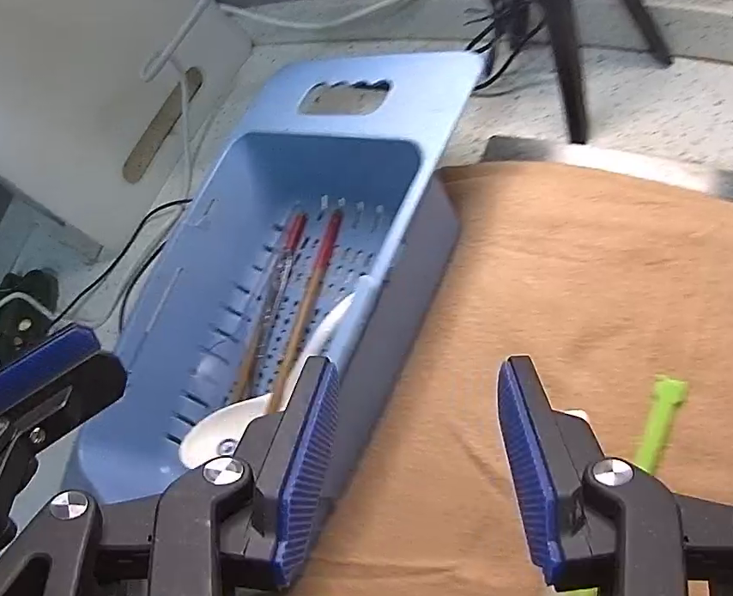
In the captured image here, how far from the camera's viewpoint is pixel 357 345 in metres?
0.241

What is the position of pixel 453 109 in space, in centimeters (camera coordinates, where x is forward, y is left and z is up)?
(25.5, -4.4, 9.5)

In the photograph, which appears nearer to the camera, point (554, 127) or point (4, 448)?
point (4, 448)

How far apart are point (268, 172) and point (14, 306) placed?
1.378 feet

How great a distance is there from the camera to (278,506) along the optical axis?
3.08 inches

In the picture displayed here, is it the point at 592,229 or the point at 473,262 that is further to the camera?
the point at 473,262

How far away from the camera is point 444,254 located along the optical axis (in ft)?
0.954

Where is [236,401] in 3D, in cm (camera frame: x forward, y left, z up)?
(35.0, 8.8, -7.1)

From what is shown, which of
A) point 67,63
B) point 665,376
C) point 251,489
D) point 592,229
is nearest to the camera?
point 251,489

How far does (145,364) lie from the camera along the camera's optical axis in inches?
13.59

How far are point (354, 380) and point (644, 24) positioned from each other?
0.938 feet

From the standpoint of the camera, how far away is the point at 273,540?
0.073 meters

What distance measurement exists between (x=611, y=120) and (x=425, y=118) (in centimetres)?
14.5

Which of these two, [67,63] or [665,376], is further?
[67,63]

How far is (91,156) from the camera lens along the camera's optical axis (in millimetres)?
455

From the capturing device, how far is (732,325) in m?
0.200

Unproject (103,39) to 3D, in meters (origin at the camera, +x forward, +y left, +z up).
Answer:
(0.424, 0.262, 0.239)

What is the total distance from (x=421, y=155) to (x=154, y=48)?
37.0 centimetres

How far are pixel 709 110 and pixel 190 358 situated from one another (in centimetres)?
40.0

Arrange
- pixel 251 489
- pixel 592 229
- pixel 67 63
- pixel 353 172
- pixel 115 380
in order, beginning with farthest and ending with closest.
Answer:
pixel 67 63 → pixel 353 172 → pixel 592 229 → pixel 115 380 → pixel 251 489

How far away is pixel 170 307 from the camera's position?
1.152 feet

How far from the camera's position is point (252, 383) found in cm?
35.2

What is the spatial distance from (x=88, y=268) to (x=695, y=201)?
1.852 feet
